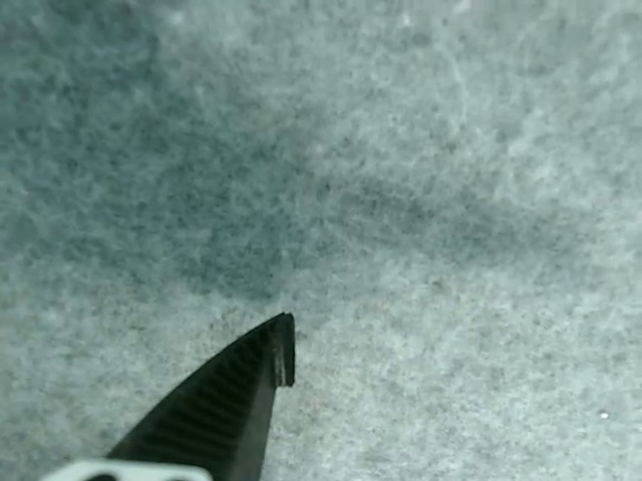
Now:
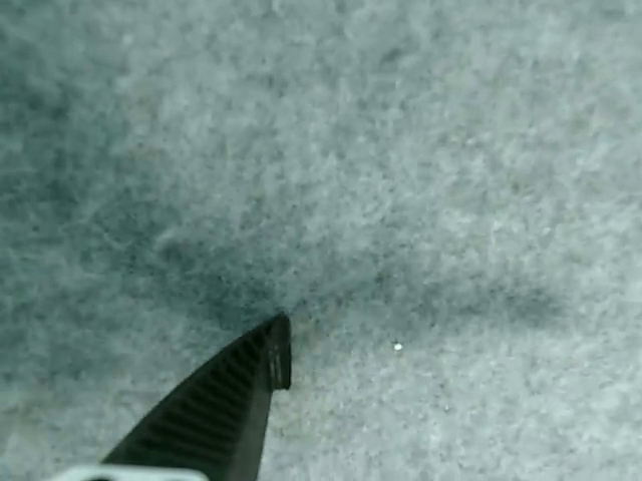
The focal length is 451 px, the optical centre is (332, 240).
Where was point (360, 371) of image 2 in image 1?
[565, 424]
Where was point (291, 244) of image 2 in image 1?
[566, 308]
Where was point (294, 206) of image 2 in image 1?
[583, 281]
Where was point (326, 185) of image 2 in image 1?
[616, 273]
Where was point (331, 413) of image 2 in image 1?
[526, 448]
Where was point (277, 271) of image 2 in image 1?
[544, 325]
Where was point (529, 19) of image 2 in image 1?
out of view
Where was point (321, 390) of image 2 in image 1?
[528, 428]
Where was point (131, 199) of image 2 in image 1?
[465, 234]
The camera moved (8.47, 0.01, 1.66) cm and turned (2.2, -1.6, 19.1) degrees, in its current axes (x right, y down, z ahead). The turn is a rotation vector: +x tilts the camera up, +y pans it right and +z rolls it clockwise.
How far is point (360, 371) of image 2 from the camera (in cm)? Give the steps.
Match in image 1: (565, 424)
Lens distortion: small
Corrected for the turn = (565, 424) rotated by (-2.2, 1.6, -19.1) degrees = (636, 356)
Disparity in x = 636 − 360 = 276 px
Pixels from centre = 636 − 332 = 304 px
Depth = (focal length × move right − pixels from centre × move ahead) / disparity = (451 × 8.47 − 304 × 1.66) / 276 = (3819.97 − 504.64) / 276 = 3315.33 / 276 = 12.0 cm
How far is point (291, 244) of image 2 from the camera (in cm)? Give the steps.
Match in image 1: (566, 308)
Lens distortion: small
Corrected for the turn = (566, 308) rotated by (-2.2, 1.6, -19.1) degrees = (595, 243)
Disparity in x = 595 − 291 = 304 px
Pixels from centre = 595 − 332 = 263 px
Depth = (focal length × move right − pixels from centre × move ahead) / disparity = (451 × 8.47 − 263 × 1.66) / 304 = (3819.97 − 436.58) / 304 = 3383.39 / 304 = 11.1 cm
